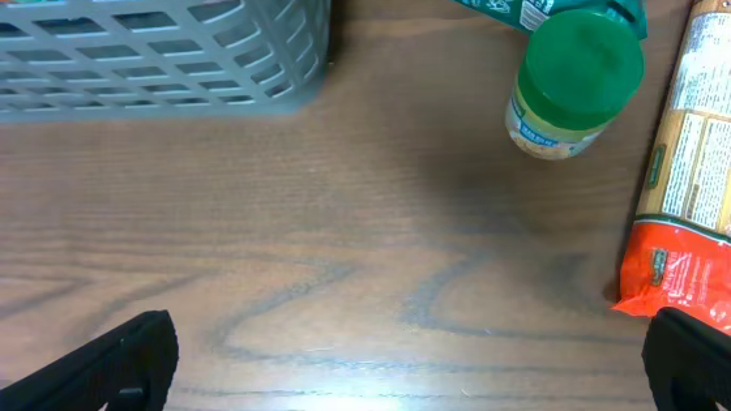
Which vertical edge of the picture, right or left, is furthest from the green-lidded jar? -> left
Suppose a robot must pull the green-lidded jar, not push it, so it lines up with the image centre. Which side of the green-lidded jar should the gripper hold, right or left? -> left
